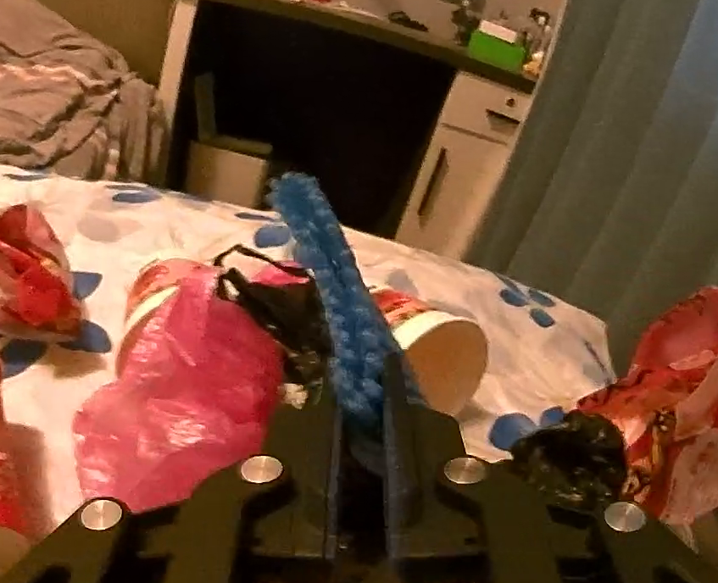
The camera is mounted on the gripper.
> I need to know: is the dark desk at column 336, row 80 over 70 centimeters from the camera? True or false?
true
> Depth to the floral cloth at column 51, row 413, please.
Relative to the camera, the floral cloth at column 51, row 413 sits at a depth of 21.5 centimeters.
> Estimate the camera's range to the crumpled red wrapper at column 10, row 274.
The distance between the lens and the crumpled red wrapper at column 10, row 274 is 21.6 centimeters.
> In this picture, how far from the camera is the pink plastic bag at column 184, row 393?
Relative to the camera, the pink plastic bag at column 184, row 393 sits at a depth of 15.1 centimeters.
> Depth-wise, which is further back, the point at column 126, row 390 or the point at column 636, row 2?
Of the pair the point at column 126, row 390 and the point at column 636, row 2, the one farther out is the point at column 636, row 2.
